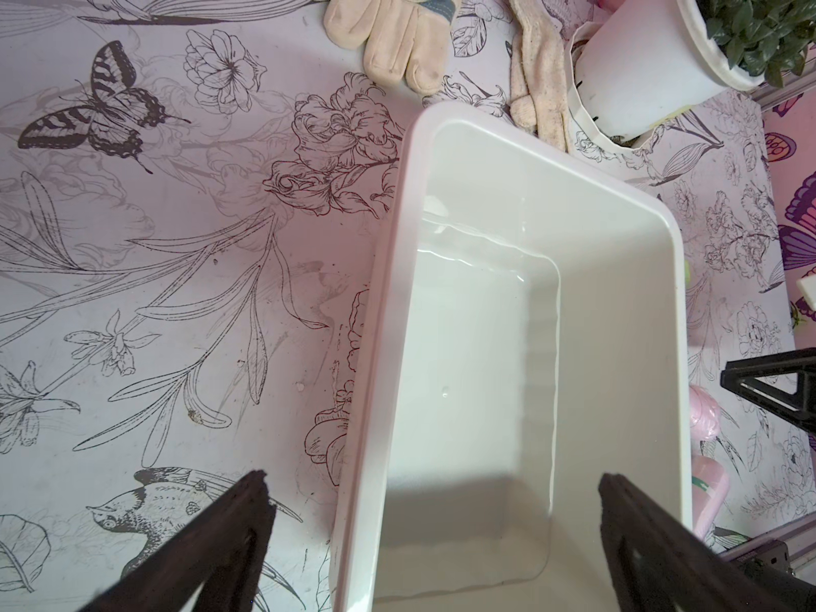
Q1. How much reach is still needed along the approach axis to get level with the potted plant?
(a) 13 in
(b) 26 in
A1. a

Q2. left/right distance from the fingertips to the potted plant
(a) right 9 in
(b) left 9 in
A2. a

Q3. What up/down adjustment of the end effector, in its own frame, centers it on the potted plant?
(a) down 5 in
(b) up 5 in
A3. b

